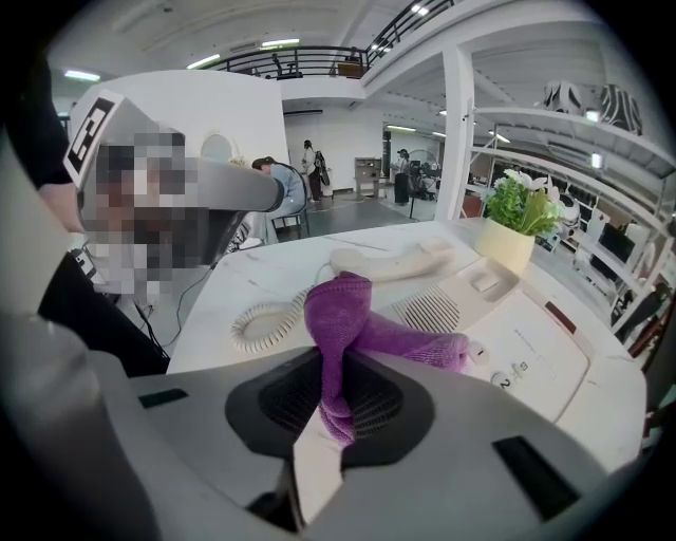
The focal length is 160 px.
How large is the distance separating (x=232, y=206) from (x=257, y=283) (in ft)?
0.608

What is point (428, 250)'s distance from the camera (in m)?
0.224

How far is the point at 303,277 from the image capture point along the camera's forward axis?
0.834 feet

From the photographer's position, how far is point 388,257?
291 millimetres

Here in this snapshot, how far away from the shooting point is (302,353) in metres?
0.091

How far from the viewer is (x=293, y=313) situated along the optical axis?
163mm

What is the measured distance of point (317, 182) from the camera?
12.291 feet

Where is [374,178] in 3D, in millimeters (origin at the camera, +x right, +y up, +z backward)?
(1129, 2708, -4353)

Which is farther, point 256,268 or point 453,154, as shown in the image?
point 453,154

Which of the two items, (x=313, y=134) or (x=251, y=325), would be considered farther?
(x=313, y=134)

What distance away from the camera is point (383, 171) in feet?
14.040

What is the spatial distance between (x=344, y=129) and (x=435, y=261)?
4892 millimetres

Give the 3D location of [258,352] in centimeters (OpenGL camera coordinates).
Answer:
(-8.1, -8.8, -14.3)

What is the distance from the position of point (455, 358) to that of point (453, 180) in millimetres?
2106

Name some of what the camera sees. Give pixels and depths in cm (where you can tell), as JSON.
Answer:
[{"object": "purple cloth", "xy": [343, 308], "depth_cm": 10.9}, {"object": "desk phone", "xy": [517, 339]}, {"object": "handset", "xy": [391, 262], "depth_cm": 23.8}]

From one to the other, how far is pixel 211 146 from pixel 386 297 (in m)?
2.446

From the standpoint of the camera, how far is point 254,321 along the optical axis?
179 mm

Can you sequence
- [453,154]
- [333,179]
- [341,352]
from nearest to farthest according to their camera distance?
[341,352], [453,154], [333,179]
